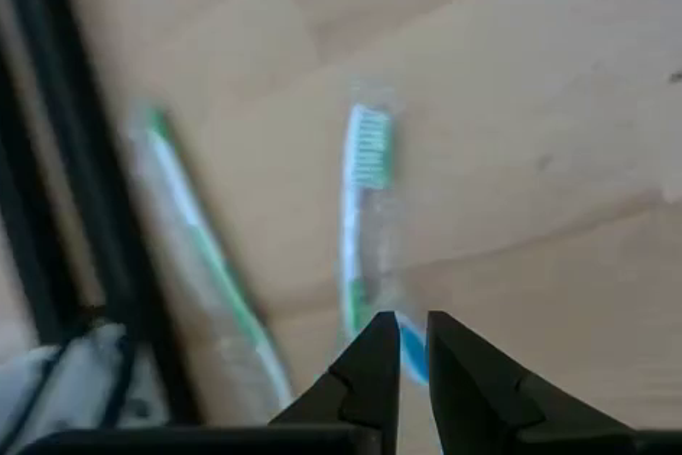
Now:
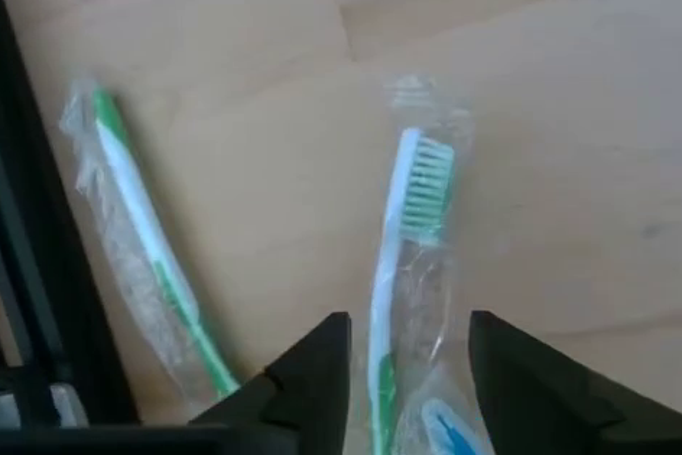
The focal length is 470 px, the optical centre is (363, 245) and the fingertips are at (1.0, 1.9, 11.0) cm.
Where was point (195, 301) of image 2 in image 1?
[223, 256]
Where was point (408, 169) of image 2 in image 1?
[356, 134]
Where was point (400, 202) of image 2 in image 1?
[354, 159]
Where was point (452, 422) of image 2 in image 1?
[408, 327]
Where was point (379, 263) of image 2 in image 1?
[344, 206]
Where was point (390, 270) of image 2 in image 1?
[352, 212]
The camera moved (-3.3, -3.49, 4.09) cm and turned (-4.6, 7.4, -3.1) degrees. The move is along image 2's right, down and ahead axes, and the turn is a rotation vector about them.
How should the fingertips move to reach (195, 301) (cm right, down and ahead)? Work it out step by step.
In image 1: (223, 256)
Lens distortion: small
Corrected for the turn = (223, 256) rotated by (4.6, -7.4, 3.1) degrees = (154, 208)
Parallax in y = 208 - 301 = -93 px
Pixels from centre = 208 - 245 = -37 px
Depth = (focal length * move down - pixels from centre * move ahead) / parallax = (470 * (-3.49) - (-37) * 4.09) / (-93) = (-1640.3 - (-151.33)) / (-93) = -1488.97 / (-93) = 16.0 cm
Right of the camera = (x - centre x) * depth / focal length = (195 - 363) * 16.0 / 470 = -5.7 cm
Down from the camera = (y - centre y) * depth / focal length = (301 - 245) * 16.0 / 470 = 1.9 cm
Offset = (right, down, depth) - fingertips = (-5.7, 1.9, 16.0) - (1.0, 1.9, 11.0) = (-6.7, 0.0, 5.0) cm
Would the fingertips close on that exact spot? no
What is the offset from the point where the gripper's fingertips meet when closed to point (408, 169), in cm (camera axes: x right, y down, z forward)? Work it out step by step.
In image 1: (356, 134)
Lens distortion: small
Corrected for the turn = (356, 134) rotated by (4.6, -7.4, 3.1) degrees = (301, 90)
Parallax in x = 301 - 408 = -107 px
Pixels from centre = 301 - 363 = -62 px
Depth = (focal length * move right - pixels from centre * move ahead) / parallax = (470 * (-3.3) - (-62) * 4.09) / (-107) = (-1551 - (-253.58)) / (-107) = -1297.42 / (-107) = 12.1 cm
Right of the camera = (x - centre x) * depth / focal length = (408 - 363) * 12.1 / 470 = 1.2 cm
Down from the camera = (y - centre y) * depth / focal length = (169 - 245) * 12.1 / 470 = -2.0 cm
Offset = (right, down, depth) - fingertips = (1.2, -2.0, 12.1) - (1.0, 1.9, 11.0) = (0.2, -3.9, 1.1) cm
Would the fingertips close on that exact spot? no
